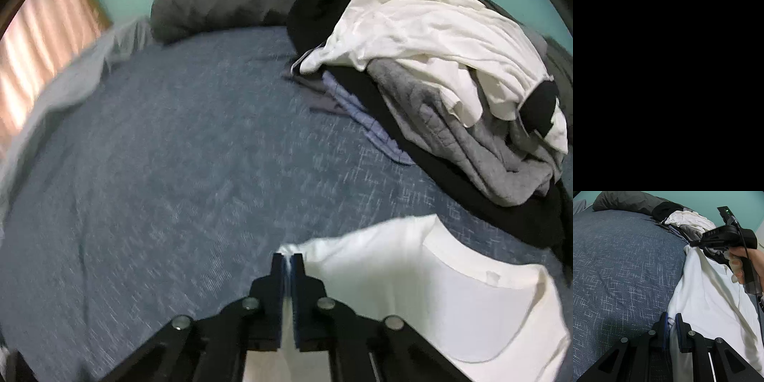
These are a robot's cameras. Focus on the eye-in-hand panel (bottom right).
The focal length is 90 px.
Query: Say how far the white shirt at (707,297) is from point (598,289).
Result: 19 centimeters
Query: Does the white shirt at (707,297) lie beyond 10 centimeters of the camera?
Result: yes
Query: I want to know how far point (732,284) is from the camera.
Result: 31 centimeters
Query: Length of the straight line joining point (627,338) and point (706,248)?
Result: 44 centimeters
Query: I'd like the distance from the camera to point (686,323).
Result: 9 centimeters
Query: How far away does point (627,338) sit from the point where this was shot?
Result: 7 centimeters
